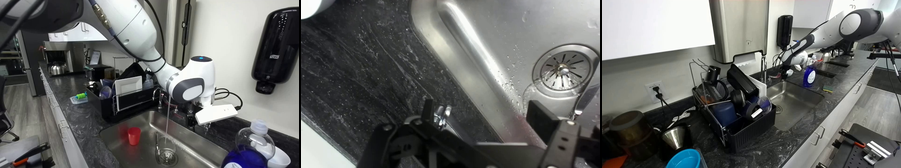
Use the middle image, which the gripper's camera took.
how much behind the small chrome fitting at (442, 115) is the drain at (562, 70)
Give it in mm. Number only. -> 71
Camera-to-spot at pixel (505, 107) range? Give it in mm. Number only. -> 361
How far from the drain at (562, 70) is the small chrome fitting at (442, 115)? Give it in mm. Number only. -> 251
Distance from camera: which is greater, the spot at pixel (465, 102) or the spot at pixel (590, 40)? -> spot at pixel (590, 40)
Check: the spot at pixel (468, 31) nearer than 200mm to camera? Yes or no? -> No.
